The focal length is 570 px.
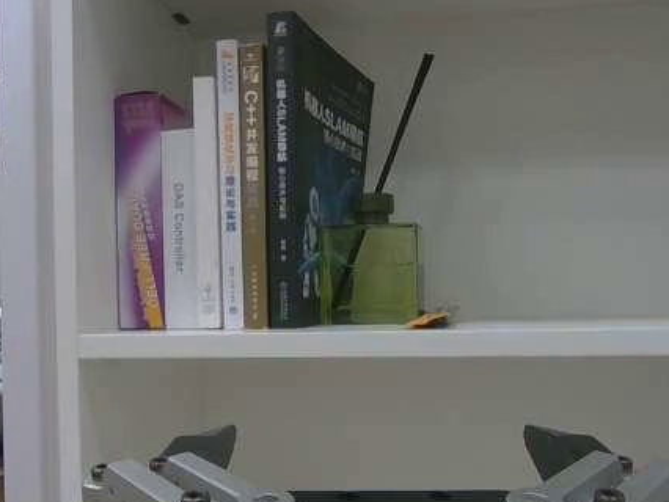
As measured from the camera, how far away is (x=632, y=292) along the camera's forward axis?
61.5 cm

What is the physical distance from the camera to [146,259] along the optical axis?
0.515m

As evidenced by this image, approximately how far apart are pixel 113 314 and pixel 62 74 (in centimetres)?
20.7

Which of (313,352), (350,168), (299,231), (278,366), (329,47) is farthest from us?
(278,366)

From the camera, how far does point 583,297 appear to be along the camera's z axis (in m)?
0.624

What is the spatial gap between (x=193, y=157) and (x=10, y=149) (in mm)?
360

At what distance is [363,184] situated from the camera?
659mm

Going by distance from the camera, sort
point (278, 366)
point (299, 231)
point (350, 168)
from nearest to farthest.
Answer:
point (299, 231) → point (350, 168) → point (278, 366)

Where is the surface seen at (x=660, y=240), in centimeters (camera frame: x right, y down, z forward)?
(35.1, -1.1, 61.2)

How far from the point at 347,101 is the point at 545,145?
226mm

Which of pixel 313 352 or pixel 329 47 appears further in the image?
pixel 329 47

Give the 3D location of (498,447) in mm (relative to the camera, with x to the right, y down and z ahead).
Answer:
(187, 226, 639)

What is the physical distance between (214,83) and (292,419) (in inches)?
15.41

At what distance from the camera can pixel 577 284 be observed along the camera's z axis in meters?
0.626

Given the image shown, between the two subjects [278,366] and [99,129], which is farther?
[278,366]

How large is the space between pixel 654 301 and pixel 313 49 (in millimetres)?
444

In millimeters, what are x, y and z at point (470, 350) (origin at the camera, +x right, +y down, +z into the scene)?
(99, 73, 412)

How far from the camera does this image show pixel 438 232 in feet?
2.149

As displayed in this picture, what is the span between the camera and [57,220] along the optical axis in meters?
0.461

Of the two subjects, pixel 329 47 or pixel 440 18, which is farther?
pixel 440 18

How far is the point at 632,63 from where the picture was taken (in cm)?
62.3

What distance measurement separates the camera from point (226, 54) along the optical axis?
50.7cm

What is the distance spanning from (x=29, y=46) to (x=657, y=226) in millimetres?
789
